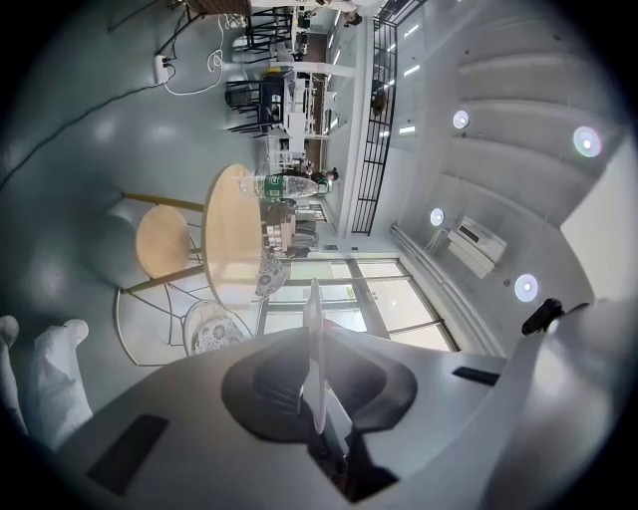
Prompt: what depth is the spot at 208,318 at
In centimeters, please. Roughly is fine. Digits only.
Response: 62

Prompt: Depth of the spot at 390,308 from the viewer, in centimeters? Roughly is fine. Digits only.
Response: 317

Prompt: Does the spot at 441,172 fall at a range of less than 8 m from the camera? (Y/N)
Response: Y

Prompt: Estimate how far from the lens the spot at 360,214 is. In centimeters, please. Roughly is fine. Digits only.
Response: 491

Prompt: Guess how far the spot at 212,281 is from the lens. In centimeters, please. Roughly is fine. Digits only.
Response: 32

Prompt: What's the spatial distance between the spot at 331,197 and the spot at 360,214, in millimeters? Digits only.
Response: 1590

